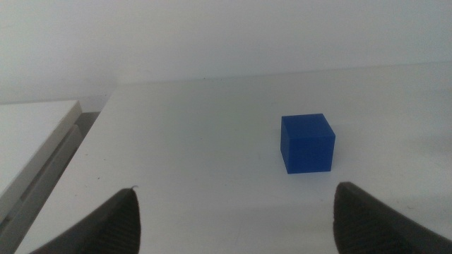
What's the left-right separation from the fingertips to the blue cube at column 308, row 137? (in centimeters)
right 8.6 cm
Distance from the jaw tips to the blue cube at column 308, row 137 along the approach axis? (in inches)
8.7 in
